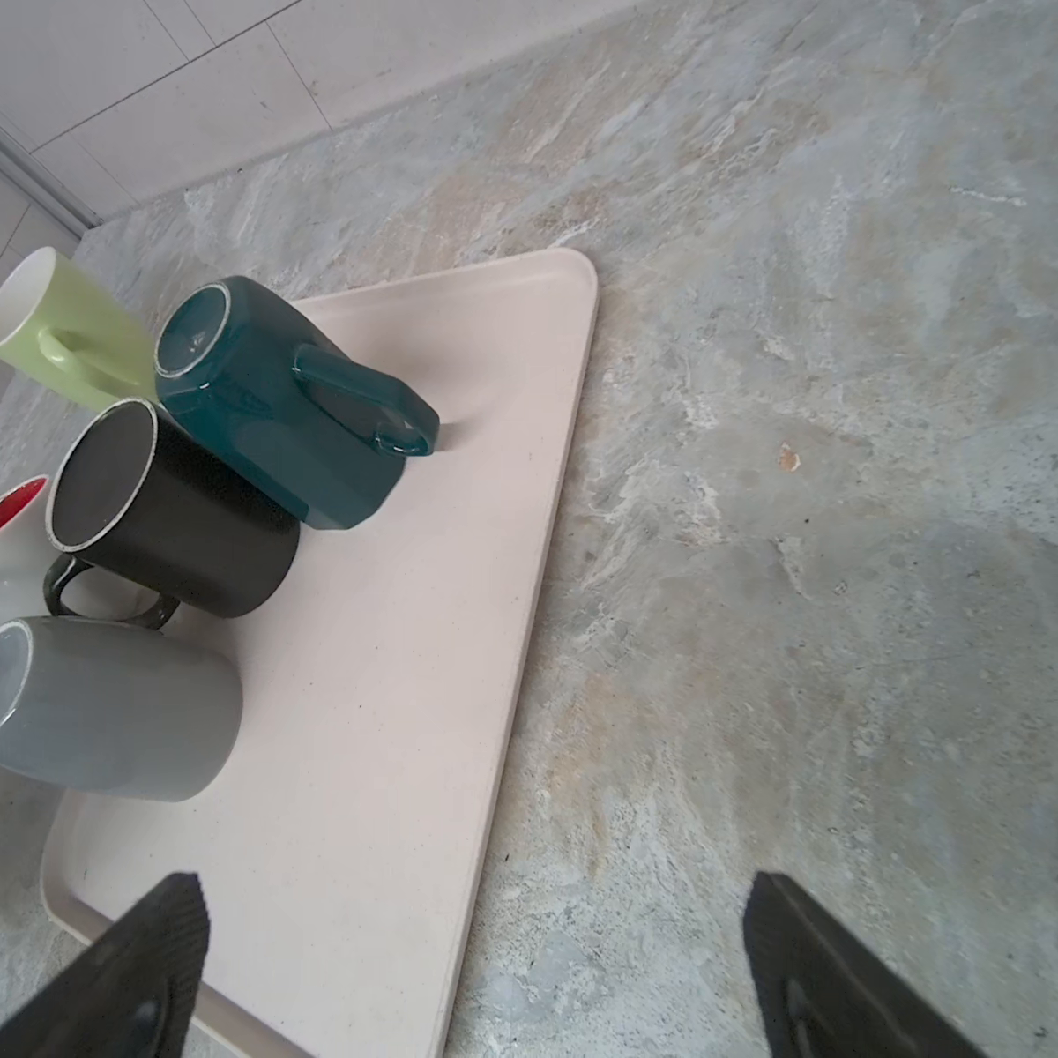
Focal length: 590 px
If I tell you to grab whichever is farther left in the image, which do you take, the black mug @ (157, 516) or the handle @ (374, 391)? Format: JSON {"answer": "the black mug"}
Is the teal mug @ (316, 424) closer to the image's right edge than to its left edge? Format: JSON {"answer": "no"}
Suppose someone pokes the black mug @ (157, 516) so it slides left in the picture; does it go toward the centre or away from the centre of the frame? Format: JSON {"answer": "away from the centre"}
